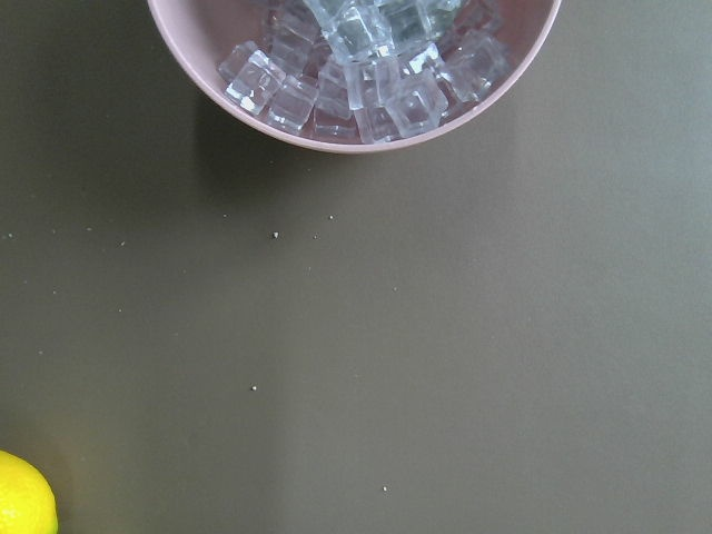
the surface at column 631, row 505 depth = 13.1 inches
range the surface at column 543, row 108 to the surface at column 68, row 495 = 15.6 inches
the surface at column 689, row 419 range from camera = 13.1 inches
